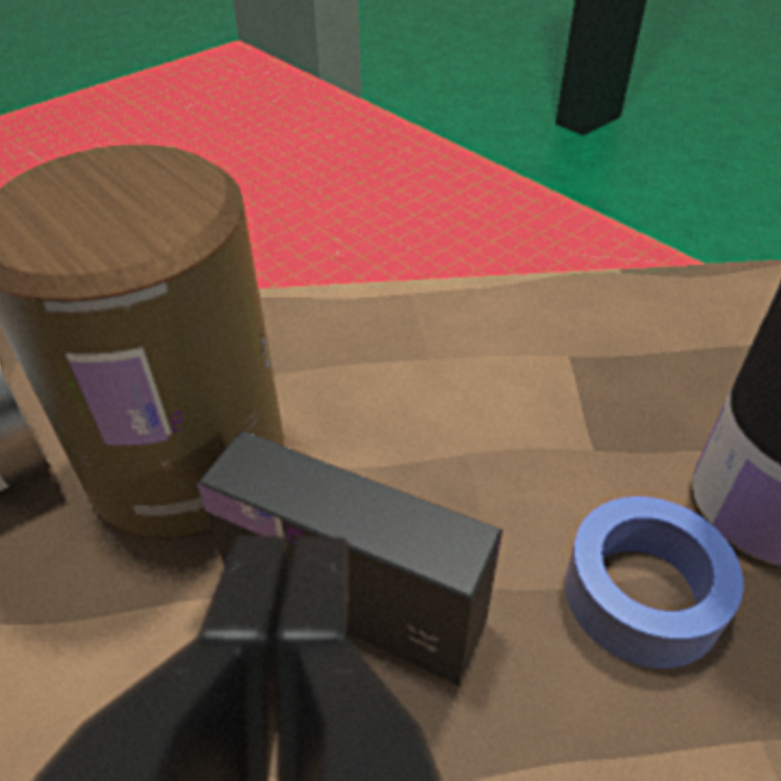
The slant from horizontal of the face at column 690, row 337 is 0 degrees.
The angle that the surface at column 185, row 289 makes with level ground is 90 degrees.
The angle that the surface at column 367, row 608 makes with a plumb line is 0 degrees.
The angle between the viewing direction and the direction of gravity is 45 degrees.
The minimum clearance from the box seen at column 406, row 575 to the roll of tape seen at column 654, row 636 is 27 mm.
